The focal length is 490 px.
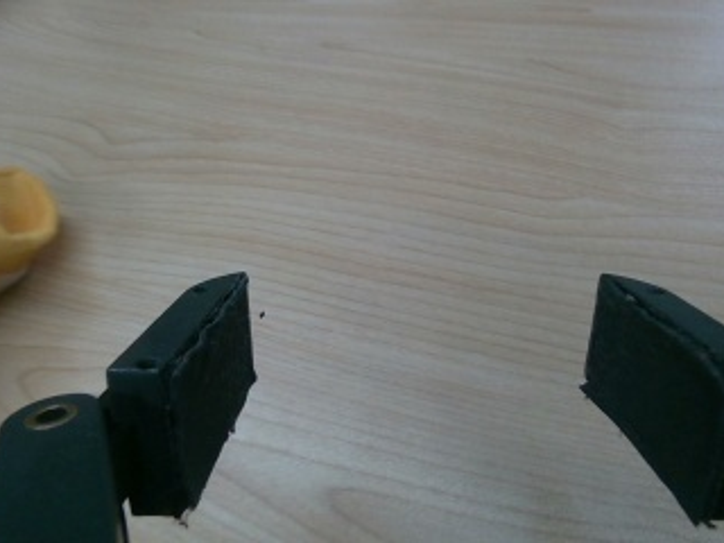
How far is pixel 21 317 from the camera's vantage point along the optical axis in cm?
18.9

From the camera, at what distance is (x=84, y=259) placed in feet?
0.666

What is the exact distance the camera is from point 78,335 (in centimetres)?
17.9

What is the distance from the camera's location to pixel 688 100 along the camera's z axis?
0.213 m

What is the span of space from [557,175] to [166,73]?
22.7cm

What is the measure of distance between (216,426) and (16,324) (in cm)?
15.0

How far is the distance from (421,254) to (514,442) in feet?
0.240

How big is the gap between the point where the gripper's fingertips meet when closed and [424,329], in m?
0.052

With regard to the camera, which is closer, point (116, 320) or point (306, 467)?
point (306, 467)

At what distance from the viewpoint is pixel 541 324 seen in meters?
0.156

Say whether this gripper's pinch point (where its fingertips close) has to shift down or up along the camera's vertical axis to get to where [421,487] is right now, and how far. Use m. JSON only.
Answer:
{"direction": "down", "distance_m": 0.052}

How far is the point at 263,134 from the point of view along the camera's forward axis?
0.239 metres

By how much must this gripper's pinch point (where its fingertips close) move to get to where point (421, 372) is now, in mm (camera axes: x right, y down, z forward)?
(6, 25, 40)

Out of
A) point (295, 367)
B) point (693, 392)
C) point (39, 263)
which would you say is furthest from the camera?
point (39, 263)

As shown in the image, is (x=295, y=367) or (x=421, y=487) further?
(x=295, y=367)

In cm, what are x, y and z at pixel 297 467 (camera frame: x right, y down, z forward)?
(-1.8, 5.5, 14.0)

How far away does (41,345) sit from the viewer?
0.179 metres

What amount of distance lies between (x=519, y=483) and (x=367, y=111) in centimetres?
17.8

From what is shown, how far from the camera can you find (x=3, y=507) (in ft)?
0.163

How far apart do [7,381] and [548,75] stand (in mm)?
260

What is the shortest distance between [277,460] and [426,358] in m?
0.054

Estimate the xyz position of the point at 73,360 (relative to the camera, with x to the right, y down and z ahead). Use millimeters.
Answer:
(-100, 31, 173)

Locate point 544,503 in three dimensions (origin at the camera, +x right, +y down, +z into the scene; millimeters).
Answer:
(47, 60, 125)

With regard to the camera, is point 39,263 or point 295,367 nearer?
point 295,367

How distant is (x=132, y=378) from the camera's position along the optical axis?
6.5cm

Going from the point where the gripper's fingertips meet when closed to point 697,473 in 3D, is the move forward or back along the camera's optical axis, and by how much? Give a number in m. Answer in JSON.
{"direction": "back", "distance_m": 0.044}

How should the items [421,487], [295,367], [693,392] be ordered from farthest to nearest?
[295,367], [421,487], [693,392]
